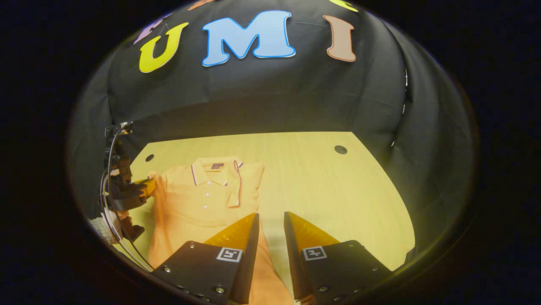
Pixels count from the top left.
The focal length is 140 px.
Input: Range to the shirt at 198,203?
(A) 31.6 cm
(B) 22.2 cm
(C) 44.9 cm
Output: (A) 31.6 cm
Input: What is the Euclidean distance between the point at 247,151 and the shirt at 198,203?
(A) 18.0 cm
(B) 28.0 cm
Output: (B) 28.0 cm
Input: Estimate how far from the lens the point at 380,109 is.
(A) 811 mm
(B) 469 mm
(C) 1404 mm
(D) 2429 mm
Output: (B) 469 mm
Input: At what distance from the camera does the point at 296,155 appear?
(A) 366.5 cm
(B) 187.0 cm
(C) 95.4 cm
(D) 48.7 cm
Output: (D) 48.7 cm
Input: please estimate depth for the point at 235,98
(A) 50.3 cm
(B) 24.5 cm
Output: (A) 50.3 cm
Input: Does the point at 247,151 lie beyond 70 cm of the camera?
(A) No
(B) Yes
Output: (A) No
